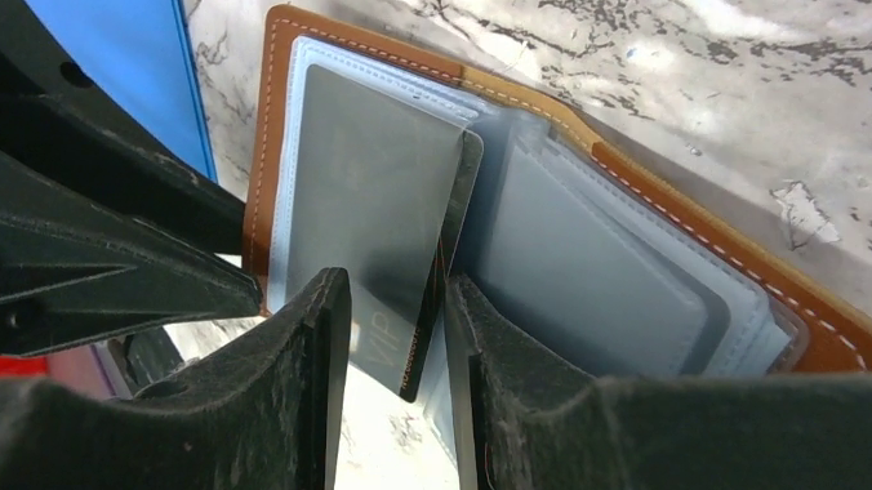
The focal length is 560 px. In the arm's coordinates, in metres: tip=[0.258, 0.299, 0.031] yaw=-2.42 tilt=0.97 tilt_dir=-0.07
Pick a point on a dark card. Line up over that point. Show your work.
Dark card: pixel (381, 194)
Spot straight below the gripper: (395, 280)
Error right in the image ≈ -0.002 m
Error up in the image ≈ 0.023 m
Image right, in the arm's axes = (cos(yaw), sin(yaw)) = (cos(-2.42), sin(-2.42)) = (-0.751, -0.661)
Image up, in the arm's axes = (-sin(yaw), cos(yaw)) = (0.661, -0.751)
Move = error right * image right + error up * image up = -0.002 * (-0.751, -0.661) + 0.023 * (0.661, -0.751) = (0.017, -0.016) m
New position = tip + move = (0.258, 0.299) + (0.017, -0.016) = (0.275, 0.283) m
Distance to move = sqrt(0.017^2 + (-0.016)^2) = 0.023 m
Already lined up (within 0.02 m)? 0.023 >= 0.02, so no
